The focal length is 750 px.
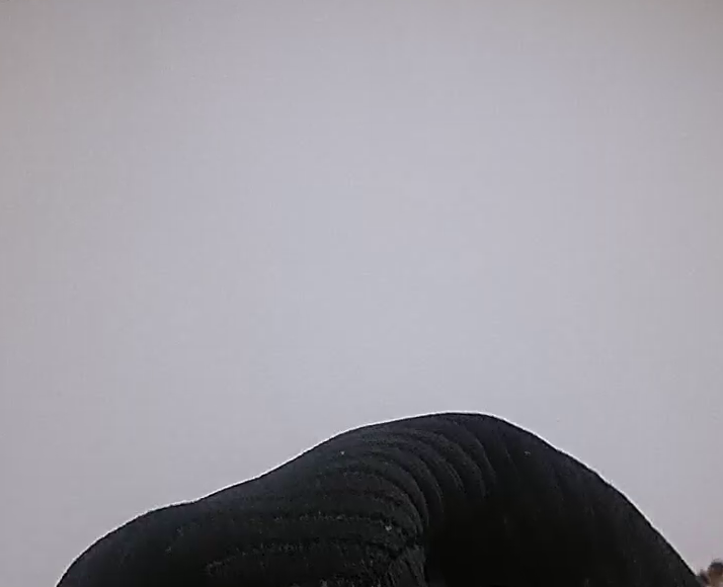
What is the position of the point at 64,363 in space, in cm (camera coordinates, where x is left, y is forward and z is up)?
(41.7, 99.5, -9.3)

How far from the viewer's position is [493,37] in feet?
4.421

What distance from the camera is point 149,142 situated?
115.1 centimetres

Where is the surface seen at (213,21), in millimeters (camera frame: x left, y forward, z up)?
(262, 1266, 489)

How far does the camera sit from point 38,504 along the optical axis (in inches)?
35.92

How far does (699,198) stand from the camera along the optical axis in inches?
50.28

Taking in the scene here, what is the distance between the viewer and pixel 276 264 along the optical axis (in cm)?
109.7

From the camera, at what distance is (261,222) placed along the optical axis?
44.16 inches

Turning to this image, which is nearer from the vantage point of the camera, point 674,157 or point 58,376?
point 58,376

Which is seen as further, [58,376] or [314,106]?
[314,106]

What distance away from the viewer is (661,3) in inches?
58.87

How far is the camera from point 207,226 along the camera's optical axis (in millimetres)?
1107

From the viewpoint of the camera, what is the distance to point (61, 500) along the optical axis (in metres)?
0.919

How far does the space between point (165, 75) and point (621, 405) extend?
90.8 centimetres

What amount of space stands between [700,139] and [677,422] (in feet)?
1.929

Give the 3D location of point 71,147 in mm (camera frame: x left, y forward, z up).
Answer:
(463, 1130, 241)

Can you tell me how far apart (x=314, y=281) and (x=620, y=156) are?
2.002ft

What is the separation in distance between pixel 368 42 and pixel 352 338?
56.3cm

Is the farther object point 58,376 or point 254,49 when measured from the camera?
point 254,49

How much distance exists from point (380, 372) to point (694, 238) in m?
0.628
